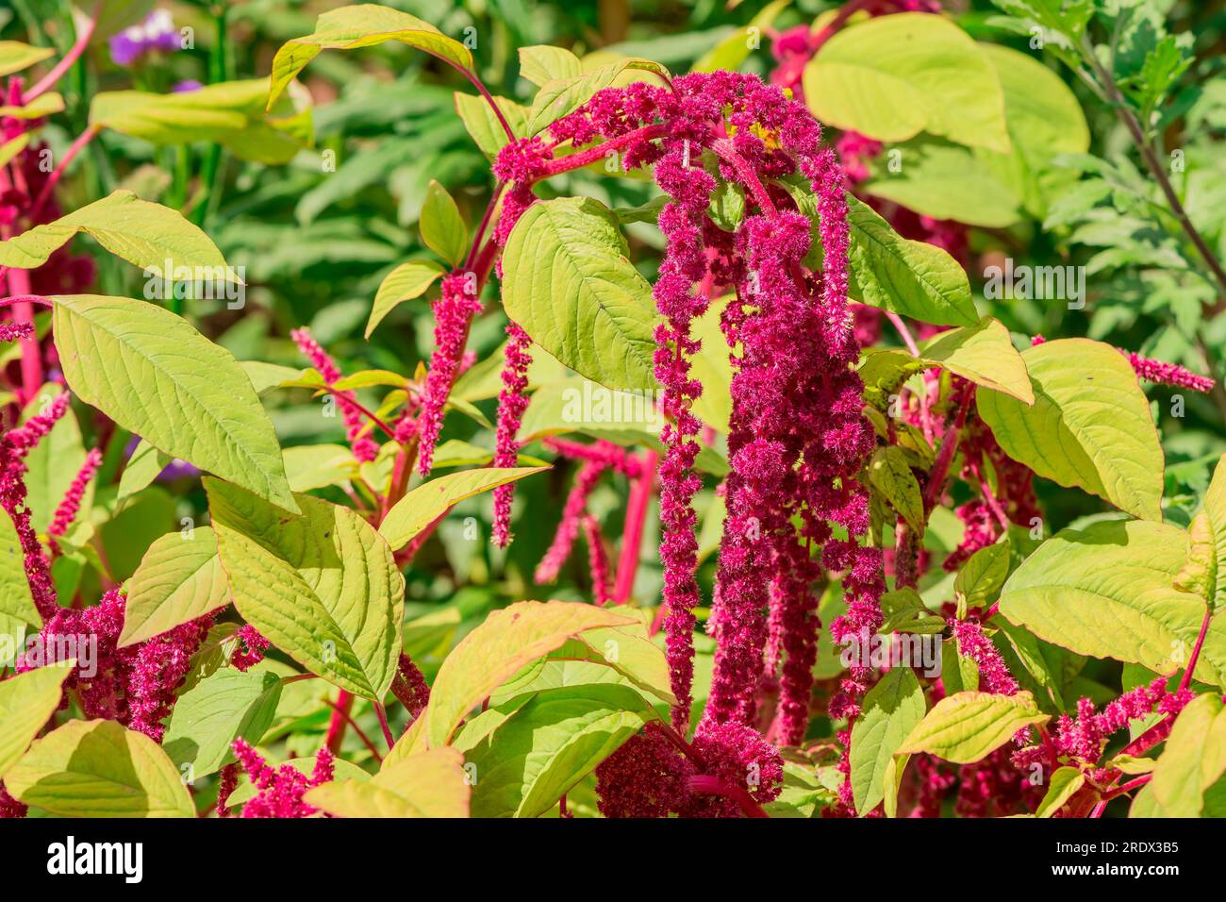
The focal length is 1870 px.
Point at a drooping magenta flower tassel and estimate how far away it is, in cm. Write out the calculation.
Position in the image: (510, 424)
Edge pixels: (501, 546), (518, 325)
Size in pixels = sqrt((518 - 501)^2 + (546 - 325)^2) = 222 px
Real size ≈ 9.5 cm
Depth = focal length * real size / size in pixels = 1870 * 9.5 / 222 = 80.0 cm
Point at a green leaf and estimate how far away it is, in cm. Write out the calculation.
Position in the image: (170, 388)
Edge pixels: (57, 300), (297, 509)
Size in pixels = sqrt((297 - 57)^2 + (509 - 300)^2) = 318 px
Real size ≈ 12.7 cm
Depth = focal length * real size / size in pixels = 1870 * 12.7 / 318 = 74.7 cm
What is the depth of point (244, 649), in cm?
82.5
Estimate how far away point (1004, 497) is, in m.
0.944
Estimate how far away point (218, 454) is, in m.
0.737
